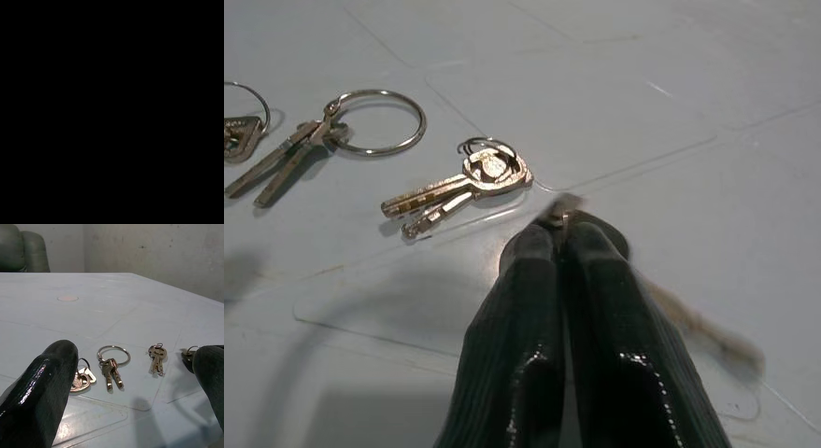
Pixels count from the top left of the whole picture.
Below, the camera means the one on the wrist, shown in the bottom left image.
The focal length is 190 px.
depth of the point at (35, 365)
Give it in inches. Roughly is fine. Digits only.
3
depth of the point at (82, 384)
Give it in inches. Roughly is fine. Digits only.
8
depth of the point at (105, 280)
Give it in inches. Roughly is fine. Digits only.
28
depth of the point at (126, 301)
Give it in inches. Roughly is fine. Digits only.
18
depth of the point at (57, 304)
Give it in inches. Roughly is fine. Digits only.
17
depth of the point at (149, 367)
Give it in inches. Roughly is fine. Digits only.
9
